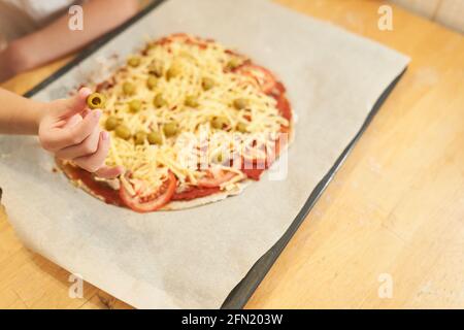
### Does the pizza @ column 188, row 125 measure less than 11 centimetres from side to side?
nope

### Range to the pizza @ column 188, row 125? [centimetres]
Depth: 80.7 centimetres.

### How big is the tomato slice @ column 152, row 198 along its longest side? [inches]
I'd say 2.2 inches.

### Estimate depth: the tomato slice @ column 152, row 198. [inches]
Estimated at 29.6 inches.

